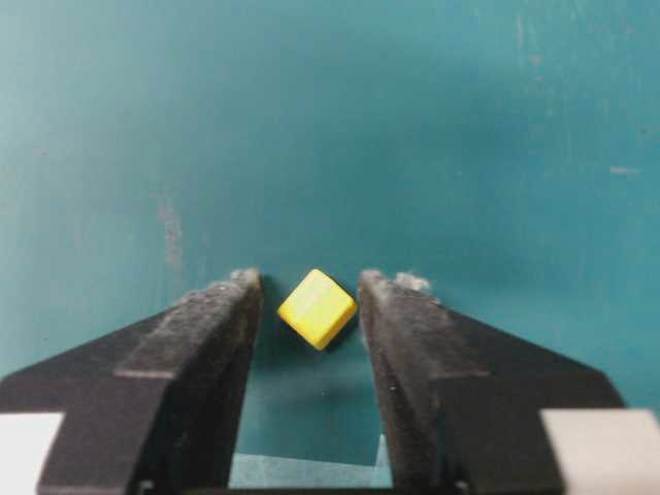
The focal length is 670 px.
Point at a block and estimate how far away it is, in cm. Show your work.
Position in the image: (317, 306)
Edges: (297, 335), (341, 285)
Span in pixels = sqrt((341 - 297)^2 + (335 - 285)^2) = 67 px
Real span ≈ 1.4 cm
Depth = focal length * real span / span in pixels = 670 * 1.4 / 67 = 14.0 cm
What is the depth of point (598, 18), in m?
0.167
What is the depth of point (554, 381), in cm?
8.6
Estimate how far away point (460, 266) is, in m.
0.165
